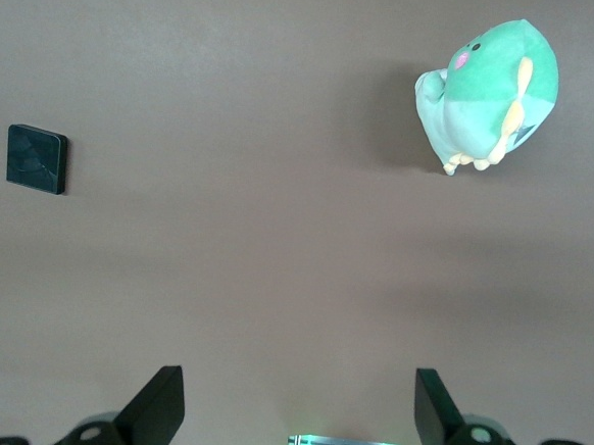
the plush toy lateral position vs fingertips (millimetres): 157 right
the plush toy along-axis offset from the jaw tips (millimetres): 223
EE-frame vertical error the plush toy (millimetres): 156 up
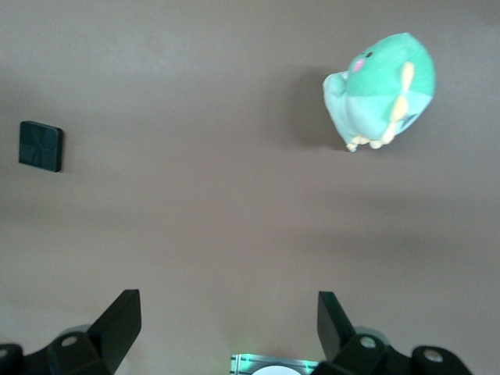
the plush toy lateral position vs fingertips (millimetres): 161 right
the plush toy along-axis offset from the jaw tips (millimetres): 219
EE-frame vertical error the plush toy (millimetres): 144 up
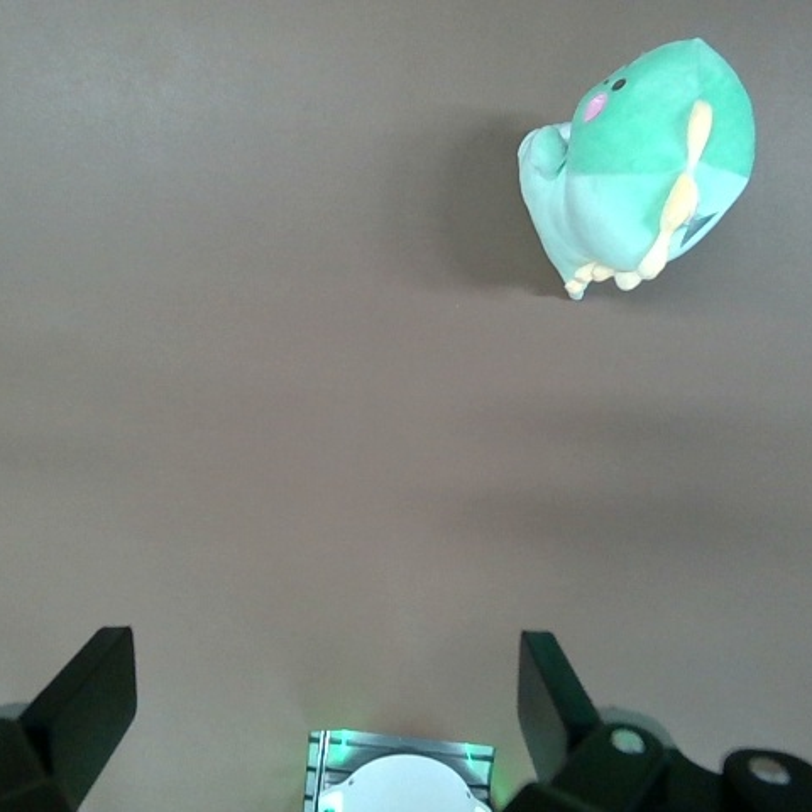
the plush toy lateral position vs fingertips (millimetres): 157 right
the plush toy along-axis offset from the jaw tips (millimetres): 225
EE-frame vertical error the plush toy (millimetres): 162 up
